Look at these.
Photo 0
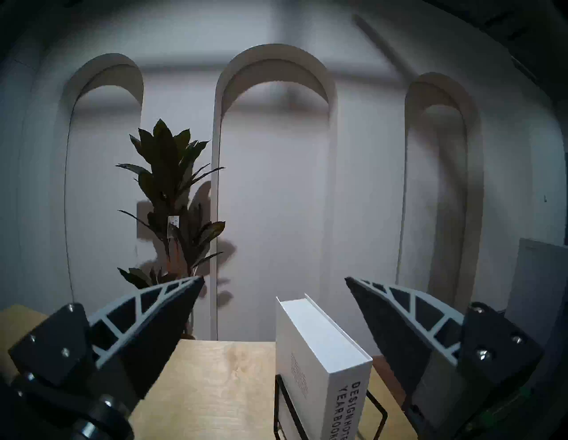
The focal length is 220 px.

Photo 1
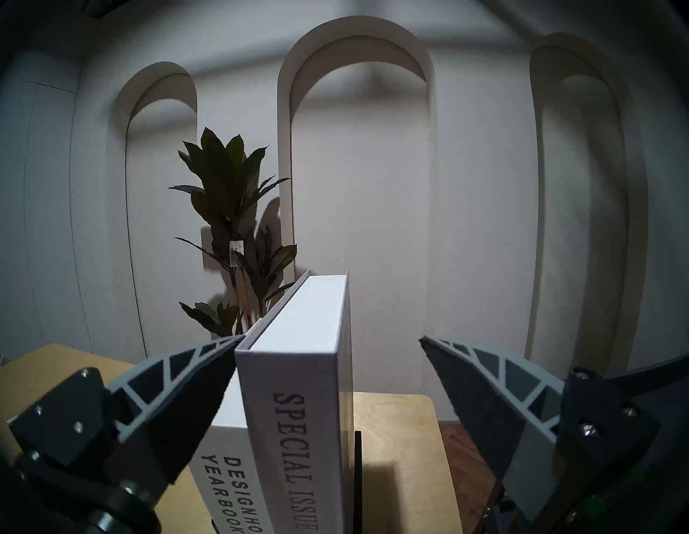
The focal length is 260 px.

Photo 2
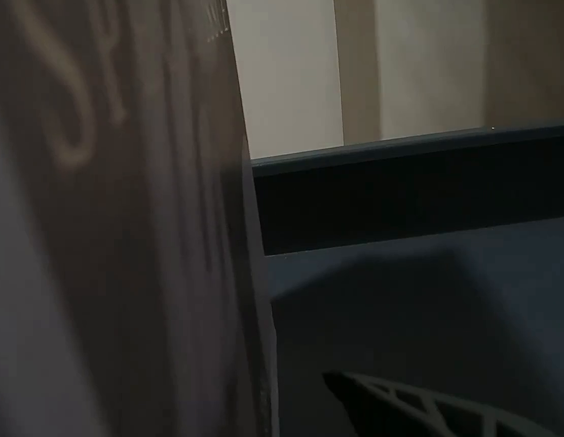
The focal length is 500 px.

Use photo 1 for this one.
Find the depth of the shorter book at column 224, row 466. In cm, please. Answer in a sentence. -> The camera is separated from the shorter book at column 224, row 466 by 12 cm.
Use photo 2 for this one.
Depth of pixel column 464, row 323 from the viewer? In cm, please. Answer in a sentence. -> The camera is separated from pixel column 464, row 323 by 22 cm.
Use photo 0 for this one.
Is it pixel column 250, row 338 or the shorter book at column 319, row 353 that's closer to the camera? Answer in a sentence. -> Measured from the camera, the closer of pixel column 250, row 338 and the shorter book at column 319, row 353 is the shorter book at column 319, row 353.
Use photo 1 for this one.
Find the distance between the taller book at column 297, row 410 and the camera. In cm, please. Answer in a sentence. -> The depth of the taller book at column 297, row 410 is 10 cm.
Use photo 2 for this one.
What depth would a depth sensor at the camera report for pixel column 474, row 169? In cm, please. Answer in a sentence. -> The photo places pixel column 474, row 169 at a depth of 27 cm.
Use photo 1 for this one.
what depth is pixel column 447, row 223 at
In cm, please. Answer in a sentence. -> Pixel column 447, row 223 lies at roughly 124 cm from the camera.
